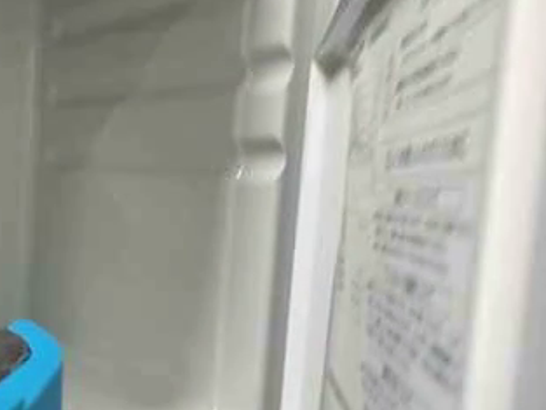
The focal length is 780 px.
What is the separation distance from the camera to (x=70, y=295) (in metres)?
0.514

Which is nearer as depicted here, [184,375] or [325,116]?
[325,116]

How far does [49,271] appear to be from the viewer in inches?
21.23

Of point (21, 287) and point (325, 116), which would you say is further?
point (21, 287)

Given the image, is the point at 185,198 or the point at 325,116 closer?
the point at 325,116

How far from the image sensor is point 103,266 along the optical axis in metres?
0.485

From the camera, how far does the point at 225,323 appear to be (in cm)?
39.2

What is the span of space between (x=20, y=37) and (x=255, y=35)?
24.1cm

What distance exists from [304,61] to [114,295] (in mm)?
196

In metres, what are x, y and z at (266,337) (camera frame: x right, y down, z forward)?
(-0.003, 0.063, 0.371)

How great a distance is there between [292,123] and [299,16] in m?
0.047

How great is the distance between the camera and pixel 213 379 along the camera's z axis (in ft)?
1.297

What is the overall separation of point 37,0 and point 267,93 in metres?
0.261

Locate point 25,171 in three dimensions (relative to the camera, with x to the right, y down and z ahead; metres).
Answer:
(-0.179, -0.025, 0.558)

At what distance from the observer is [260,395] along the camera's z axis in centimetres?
37.1

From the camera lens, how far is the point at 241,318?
1.258 ft

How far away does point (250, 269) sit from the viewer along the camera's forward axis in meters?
0.382
